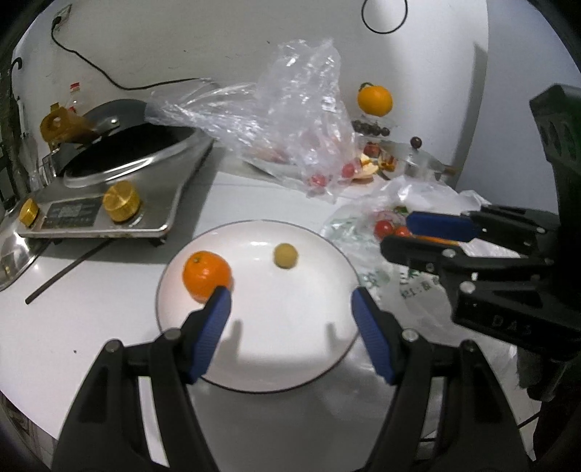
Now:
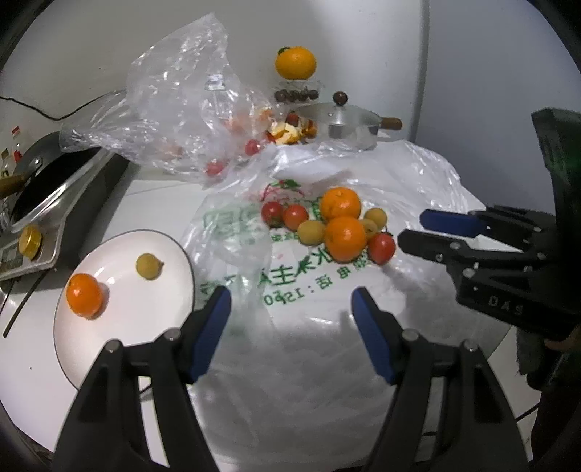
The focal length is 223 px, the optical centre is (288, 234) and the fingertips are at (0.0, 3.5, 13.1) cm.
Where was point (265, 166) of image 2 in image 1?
[391, 192]
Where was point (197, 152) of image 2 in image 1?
[307, 162]
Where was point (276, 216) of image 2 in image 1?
[388, 232]
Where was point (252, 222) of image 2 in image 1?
[365, 234]
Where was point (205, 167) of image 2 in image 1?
[309, 178]
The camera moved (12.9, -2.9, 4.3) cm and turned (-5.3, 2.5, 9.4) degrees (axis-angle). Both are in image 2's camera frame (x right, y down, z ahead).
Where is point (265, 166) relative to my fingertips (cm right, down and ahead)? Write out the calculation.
In image 1: (391, 192)
Lens distortion: too large to triangulate
Depth: about 20.6 cm
Right of the camera: about -2.3 cm
Down from the camera: about -6.5 cm
From the fingertips = (right, down, depth) - fingertips = (-2.3, -6.5, 20.6) - (0.0, 3.5, 13.1) = (-2.3, -10.0, 7.5) cm
Between the fingers? no
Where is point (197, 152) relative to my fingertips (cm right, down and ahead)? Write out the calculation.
In image 1: (307, 162)
Lens distortion: too large to triangulate
Depth: about 29.4 cm
Right of the camera: about -13.5 cm
Down from the camera: about -12.2 cm
From the fingertips = (right, down, depth) - fingertips = (-13.5, -12.2, 29.4) - (0.0, 3.5, 13.1) = (-13.5, -15.7, 16.3) cm
Between the fingers? no
